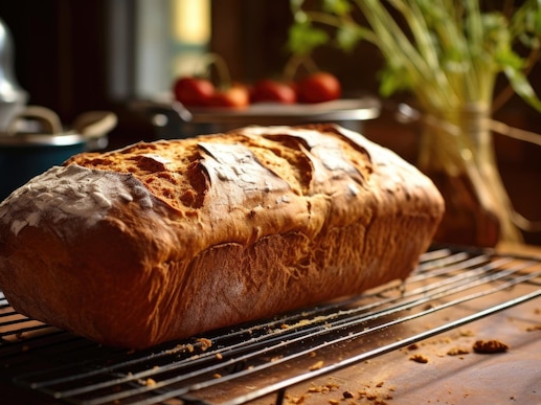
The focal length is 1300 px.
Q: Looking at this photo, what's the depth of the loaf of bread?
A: Approx. 0.830 meters.
